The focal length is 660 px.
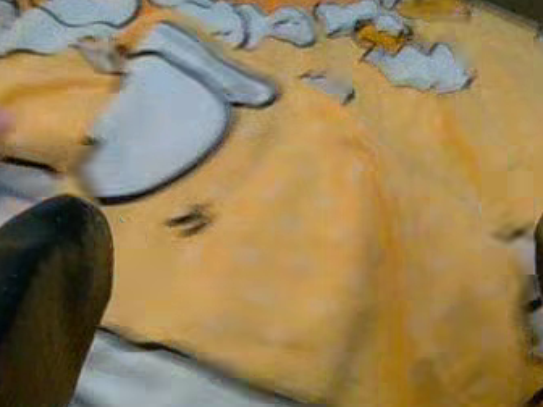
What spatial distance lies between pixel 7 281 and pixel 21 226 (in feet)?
0.053

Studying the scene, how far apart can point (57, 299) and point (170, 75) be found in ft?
1.165

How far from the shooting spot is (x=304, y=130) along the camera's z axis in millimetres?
418

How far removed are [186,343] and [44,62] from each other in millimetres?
273

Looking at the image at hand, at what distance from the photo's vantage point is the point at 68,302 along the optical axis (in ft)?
0.286

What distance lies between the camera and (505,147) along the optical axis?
55.5 centimetres

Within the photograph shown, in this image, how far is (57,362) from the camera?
0.273 feet

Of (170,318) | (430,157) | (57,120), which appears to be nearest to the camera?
(170,318)

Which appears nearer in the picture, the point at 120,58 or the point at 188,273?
the point at 188,273

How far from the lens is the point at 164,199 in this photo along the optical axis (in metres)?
0.369

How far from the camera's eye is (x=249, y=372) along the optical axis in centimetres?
32.2

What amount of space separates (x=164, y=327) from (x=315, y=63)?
377mm

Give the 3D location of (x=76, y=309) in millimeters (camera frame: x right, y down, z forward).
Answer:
(-27, 14, 91)

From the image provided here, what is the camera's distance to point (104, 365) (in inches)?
12.07

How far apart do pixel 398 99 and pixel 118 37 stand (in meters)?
0.254

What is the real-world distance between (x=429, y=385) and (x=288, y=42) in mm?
406

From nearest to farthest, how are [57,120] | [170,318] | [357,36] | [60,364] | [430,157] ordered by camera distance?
[60,364]
[170,318]
[57,120]
[430,157]
[357,36]

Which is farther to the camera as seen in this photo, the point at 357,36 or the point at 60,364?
the point at 357,36

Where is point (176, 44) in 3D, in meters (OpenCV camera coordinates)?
(-0.065, -0.109, 0.445)

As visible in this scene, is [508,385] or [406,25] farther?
[406,25]

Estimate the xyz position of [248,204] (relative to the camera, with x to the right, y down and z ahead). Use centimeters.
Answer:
(-1.3, 0.0, 37.5)

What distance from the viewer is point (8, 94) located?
434mm

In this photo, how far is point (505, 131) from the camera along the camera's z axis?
1.903 ft
